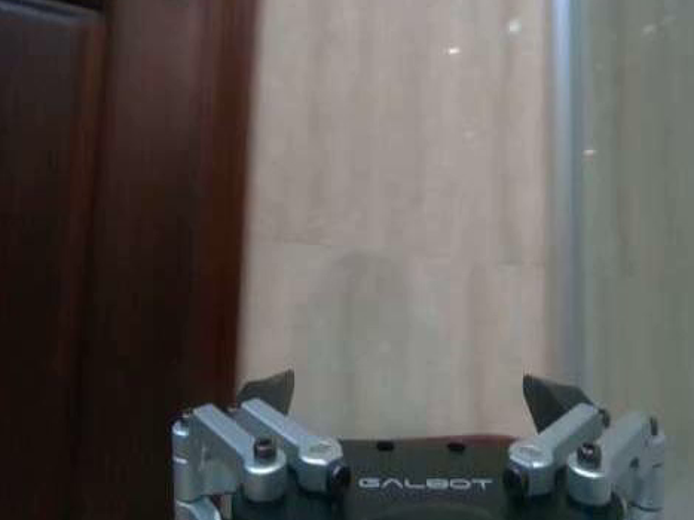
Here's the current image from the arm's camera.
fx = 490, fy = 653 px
which one is more distant point <501, 49> or the dark wooden door at <54, 238>
Return JSON.
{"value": "point <501, 49>"}

Please determine how far apart point <201, 312> and the dark wooden door at <54, 238> are. Use cm. Return JSON.
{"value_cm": 17}

between point <529, 39> and point <37, 223> which is further from camera
Return JSON.
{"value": "point <529, 39>"}

How far from the camera would you say point <150, 184> is (cm)? Return JSON.
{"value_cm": 59}

Who's farther from the camera here, point <131, 398> or point <470, 208>? Return JSON.
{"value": "point <470, 208>"}

If you stretched a string from point <470, 208> straight to point <501, 49>, how long would it be (cm)? Return JSON.
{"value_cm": 21}

What's the distance to point <201, 312> from the camera position (cm)? Return JSON.
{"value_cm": 60}

